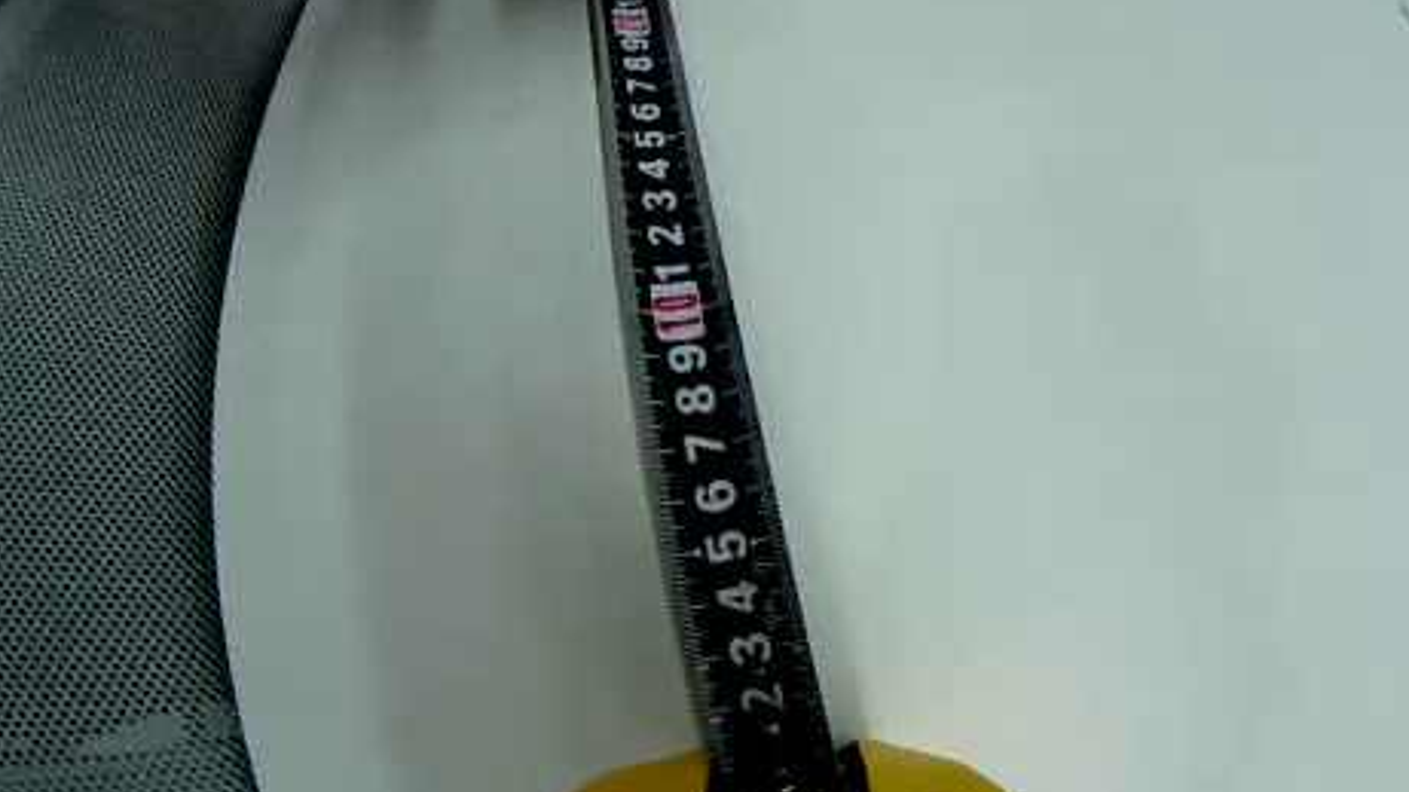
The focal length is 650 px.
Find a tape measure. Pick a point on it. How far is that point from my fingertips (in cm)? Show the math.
Where the fingertips would meet: at (812, 739), depth: about 12.5 cm
Tape measure: at (725, 551), depth: about 11.8 cm
Forward = object depth - fingertip depth = 11.8 - 12.5 = -0.7 cm
Right of the fingertips: about -1.6 cm
Down from the fingertips: about -4.2 cm
Total distance = sqrt(forward^2 + right^2 + down^2) = sqrt((-0.7)^2 + (-1.6)^2 + (-4.2)^2) = 4.5 cm
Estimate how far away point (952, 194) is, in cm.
15.0
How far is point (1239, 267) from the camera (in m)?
0.144
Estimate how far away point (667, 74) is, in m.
0.143
